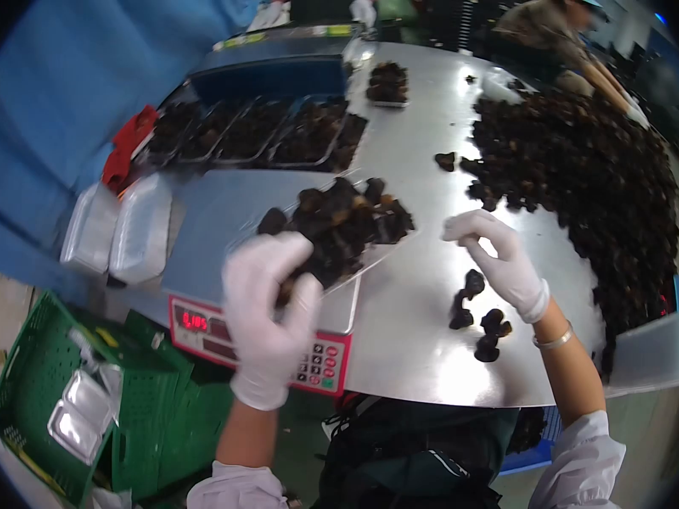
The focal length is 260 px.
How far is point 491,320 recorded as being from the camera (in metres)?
0.360

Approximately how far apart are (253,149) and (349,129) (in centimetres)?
21.2

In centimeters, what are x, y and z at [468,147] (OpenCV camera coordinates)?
(28.9, -24.0, 49.6)

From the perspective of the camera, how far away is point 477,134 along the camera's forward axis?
0.511 m

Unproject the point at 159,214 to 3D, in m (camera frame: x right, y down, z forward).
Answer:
(-0.395, -0.090, 0.468)

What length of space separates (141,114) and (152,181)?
1.589 ft

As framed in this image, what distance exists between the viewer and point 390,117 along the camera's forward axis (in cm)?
56.8

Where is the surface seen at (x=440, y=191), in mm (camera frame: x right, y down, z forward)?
(195, -122, 466)

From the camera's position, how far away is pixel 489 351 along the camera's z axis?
0.342m

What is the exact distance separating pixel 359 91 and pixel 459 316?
610 mm

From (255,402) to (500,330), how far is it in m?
0.370

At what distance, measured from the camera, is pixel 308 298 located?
0.197 m

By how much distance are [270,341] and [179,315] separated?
10.73 inches

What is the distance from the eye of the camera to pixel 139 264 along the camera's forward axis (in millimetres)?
423

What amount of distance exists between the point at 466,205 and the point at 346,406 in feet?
1.817

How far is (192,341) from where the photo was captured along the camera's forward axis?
0.356 meters

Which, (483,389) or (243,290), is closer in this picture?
(243,290)

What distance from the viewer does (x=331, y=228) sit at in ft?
0.936

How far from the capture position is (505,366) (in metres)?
0.328
